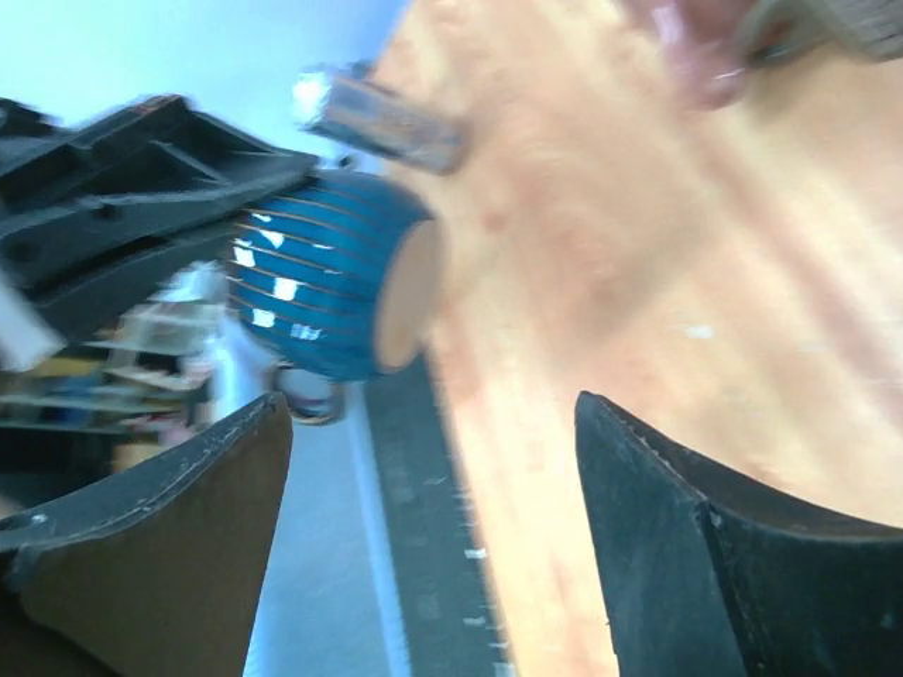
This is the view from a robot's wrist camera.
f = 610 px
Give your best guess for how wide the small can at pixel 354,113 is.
0.049 m

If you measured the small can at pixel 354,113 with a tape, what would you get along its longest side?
0.145 m

